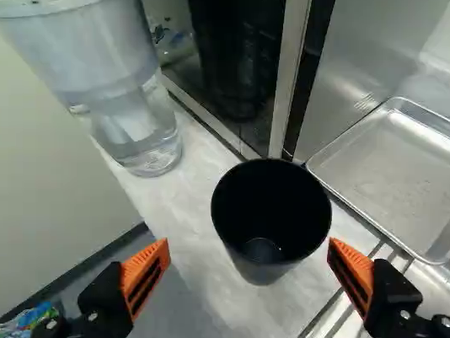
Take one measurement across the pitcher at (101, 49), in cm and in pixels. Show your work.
True span ≈ 12.7 cm
Edges: (53, 93), (143, 13)
Span in pixels = √((143 − 53)² + (93 − 13)²) = 120 px
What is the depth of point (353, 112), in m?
0.34
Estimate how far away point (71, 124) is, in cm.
62.5
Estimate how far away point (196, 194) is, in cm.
34.4
